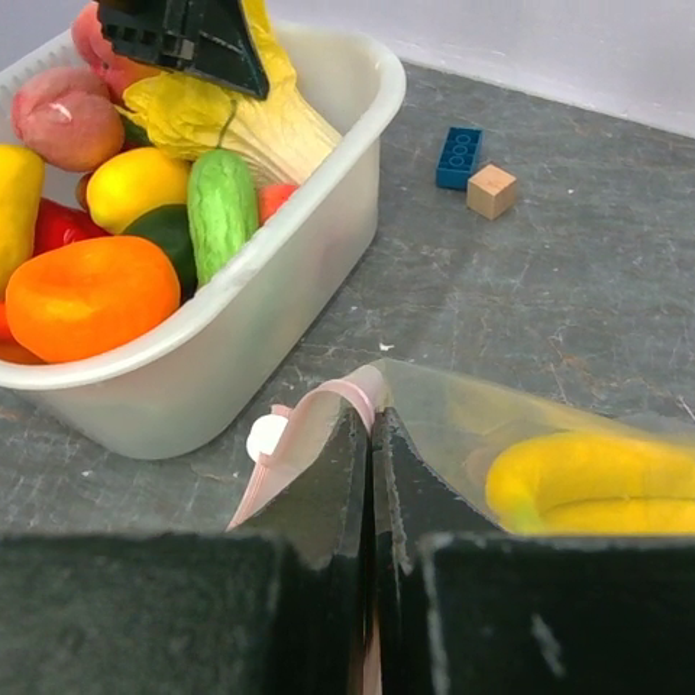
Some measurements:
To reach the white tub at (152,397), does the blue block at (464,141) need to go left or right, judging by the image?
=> left
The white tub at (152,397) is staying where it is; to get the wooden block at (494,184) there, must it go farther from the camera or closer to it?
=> closer
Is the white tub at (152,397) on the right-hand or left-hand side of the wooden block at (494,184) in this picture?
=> left
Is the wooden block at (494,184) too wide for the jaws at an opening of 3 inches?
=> no
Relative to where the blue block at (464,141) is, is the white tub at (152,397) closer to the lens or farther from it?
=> closer
